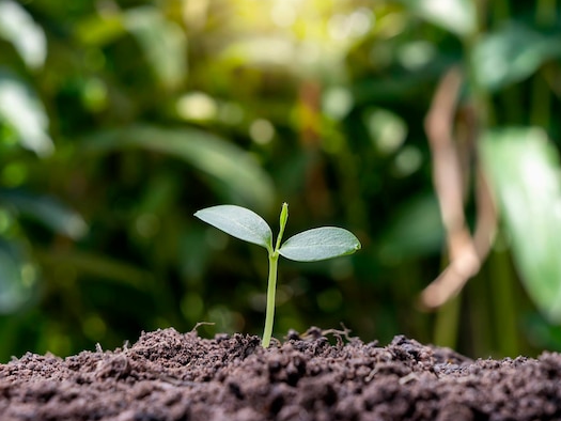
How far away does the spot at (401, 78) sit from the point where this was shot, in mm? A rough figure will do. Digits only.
902

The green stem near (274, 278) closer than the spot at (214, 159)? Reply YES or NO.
YES

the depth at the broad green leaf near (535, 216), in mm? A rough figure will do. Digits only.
721

